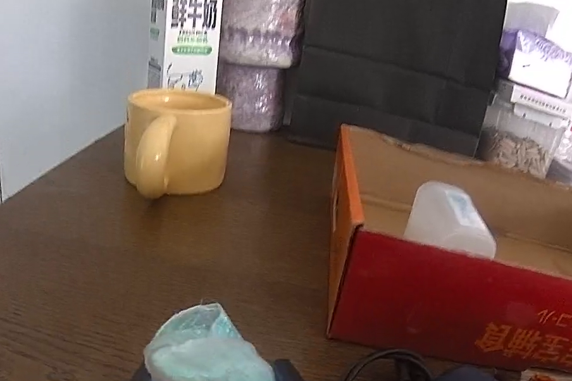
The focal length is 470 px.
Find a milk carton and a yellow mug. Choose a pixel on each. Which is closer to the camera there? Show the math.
Milk carton: at (186, 21), depth: about 51.3 cm
Yellow mug: at (176, 142), depth: about 38.3 cm
Compare the depths: 38.3 < 51.3
Closer: yellow mug
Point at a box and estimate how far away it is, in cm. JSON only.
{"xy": [474, 288], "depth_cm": 22.0}
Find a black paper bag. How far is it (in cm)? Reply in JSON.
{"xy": [402, 33], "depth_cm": 51.5}
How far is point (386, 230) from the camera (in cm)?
39.3
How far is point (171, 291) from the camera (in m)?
0.29
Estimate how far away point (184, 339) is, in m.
0.13
